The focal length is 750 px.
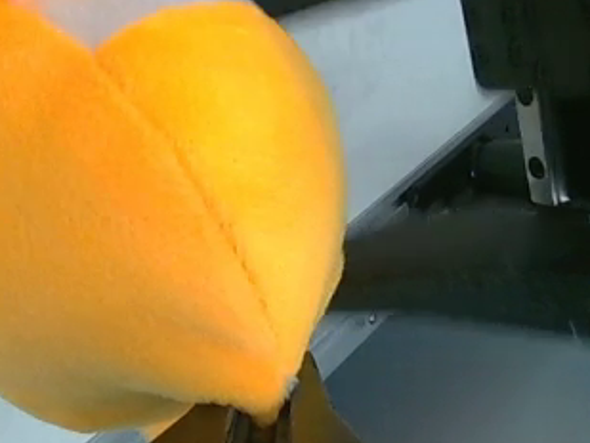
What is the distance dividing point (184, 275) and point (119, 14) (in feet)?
0.13

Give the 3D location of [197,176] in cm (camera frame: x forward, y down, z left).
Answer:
(10.5, -0.6, 1.3)

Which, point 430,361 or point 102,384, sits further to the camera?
point 430,361

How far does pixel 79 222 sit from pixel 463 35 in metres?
0.58

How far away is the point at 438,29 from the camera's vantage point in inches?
24.03

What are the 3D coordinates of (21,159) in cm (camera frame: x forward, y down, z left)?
(11.3, -0.9, 4.1)

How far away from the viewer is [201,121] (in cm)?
10.7

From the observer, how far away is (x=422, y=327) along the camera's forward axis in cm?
62.2

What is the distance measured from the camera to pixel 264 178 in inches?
4.30

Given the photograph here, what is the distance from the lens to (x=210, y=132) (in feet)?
0.35

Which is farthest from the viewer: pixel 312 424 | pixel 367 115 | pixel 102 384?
pixel 367 115

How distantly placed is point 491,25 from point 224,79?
99 millimetres

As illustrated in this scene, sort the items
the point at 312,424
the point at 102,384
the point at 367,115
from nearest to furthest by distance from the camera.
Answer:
1. the point at 312,424
2. the point at 102,384
3. the point at 367,115

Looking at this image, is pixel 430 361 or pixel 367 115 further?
pixel 430 361

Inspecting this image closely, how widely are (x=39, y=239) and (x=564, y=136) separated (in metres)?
0.14

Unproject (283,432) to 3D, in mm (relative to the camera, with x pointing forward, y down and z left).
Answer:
(99, 28, 2)

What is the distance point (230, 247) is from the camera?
0.11 m

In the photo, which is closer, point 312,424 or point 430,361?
point 312,424

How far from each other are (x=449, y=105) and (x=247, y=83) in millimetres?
543

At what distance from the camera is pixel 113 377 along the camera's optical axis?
12.1 cm

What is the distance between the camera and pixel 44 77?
111 millimetres

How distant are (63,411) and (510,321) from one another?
3.52 inches

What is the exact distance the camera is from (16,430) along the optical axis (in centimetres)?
37.5
